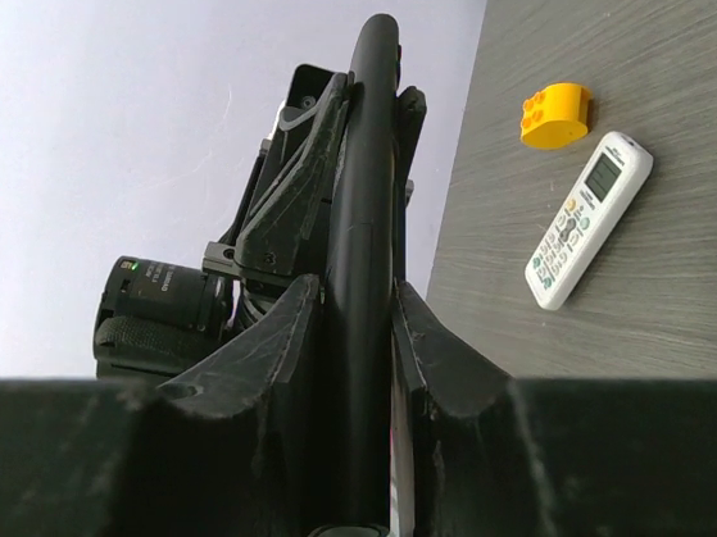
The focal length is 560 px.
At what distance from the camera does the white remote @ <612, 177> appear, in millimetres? Approximately 364 millimetres.
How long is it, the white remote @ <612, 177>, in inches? Estimated 5.1 inches.
